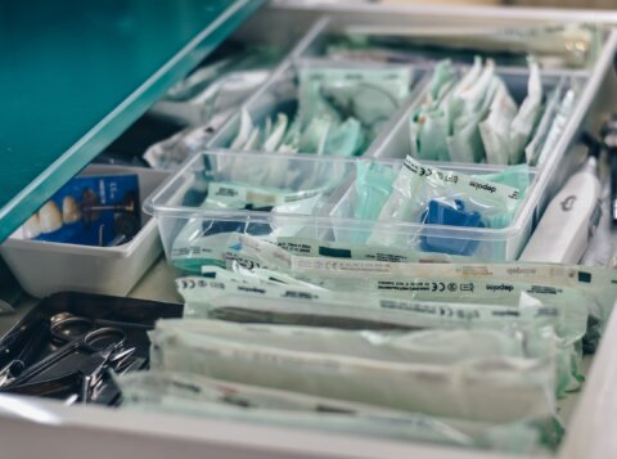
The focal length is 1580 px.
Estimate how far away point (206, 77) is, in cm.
141.6
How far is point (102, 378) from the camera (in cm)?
100.1
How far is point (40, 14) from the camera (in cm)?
110.5
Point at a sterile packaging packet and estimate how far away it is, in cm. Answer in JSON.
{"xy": [318, 413], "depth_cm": 87.2}
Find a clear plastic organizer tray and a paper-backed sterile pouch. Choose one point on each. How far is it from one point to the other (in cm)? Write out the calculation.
Clear plastic organizer tray: at (302, 216), depth ≈ 107.6 cm
Paper-backed sterile pouch: at (363, 374), depth ≈ 87.8 cm
Offset across the image ≈ 9.6 cm
Depth offset = 107.6 − 87.8 = 19.8 cm
Straight-line distance = √(offset across the image² + depth offset²) = √(9.6² + 19.8²) = 22.0 cm
